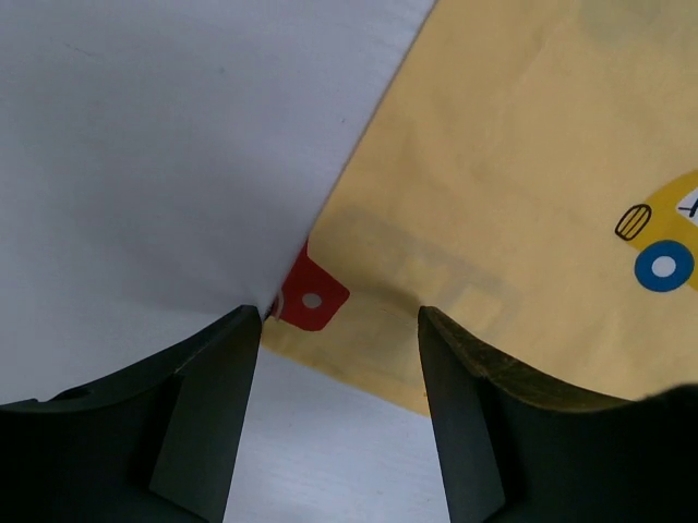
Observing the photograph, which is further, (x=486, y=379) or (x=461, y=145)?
(x=461, y=145)

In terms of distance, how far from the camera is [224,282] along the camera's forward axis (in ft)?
0.479

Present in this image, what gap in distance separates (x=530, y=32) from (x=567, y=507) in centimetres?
11.9

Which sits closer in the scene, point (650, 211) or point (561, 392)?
point (561, 392)

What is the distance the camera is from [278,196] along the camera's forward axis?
5.34 inches

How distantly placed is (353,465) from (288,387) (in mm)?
49

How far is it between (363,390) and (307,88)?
10.9 cm

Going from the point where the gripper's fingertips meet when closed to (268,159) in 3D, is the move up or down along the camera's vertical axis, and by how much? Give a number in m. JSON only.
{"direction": "up", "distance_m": 0.049}

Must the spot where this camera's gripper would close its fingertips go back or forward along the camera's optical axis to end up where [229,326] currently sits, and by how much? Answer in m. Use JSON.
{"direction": "back", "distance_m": 0.029}

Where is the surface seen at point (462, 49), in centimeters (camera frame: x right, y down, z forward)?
(3.2, -6.2, 12.0)

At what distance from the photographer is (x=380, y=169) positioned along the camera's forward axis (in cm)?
13.2

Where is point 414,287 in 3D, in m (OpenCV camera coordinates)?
(0.022, 0.007, 0.149)

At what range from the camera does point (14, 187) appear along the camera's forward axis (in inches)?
5.17

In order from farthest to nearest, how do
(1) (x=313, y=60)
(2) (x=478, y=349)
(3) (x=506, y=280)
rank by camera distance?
(3) (x=506, y=280)
(1) (x=313, y=60)
(2) (x=478, y=349)

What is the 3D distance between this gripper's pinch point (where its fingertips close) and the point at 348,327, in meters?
0.008

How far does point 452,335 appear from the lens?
11.1 cm

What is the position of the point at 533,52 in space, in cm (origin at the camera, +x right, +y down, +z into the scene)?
(5.2, -6.2, 12.1)

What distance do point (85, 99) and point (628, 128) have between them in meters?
0.161

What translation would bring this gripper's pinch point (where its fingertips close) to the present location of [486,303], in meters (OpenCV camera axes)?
(0.054, -0.003, 0.003)

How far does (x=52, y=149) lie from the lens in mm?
128

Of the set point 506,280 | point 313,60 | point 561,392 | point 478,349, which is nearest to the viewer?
point 561,392

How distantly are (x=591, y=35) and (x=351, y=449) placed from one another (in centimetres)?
16.7

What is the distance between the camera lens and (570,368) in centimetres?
16.5

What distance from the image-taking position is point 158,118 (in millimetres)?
125

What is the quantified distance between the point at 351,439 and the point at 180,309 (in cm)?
8.6

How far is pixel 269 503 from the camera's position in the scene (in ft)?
0.616

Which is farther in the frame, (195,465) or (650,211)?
(650,211)
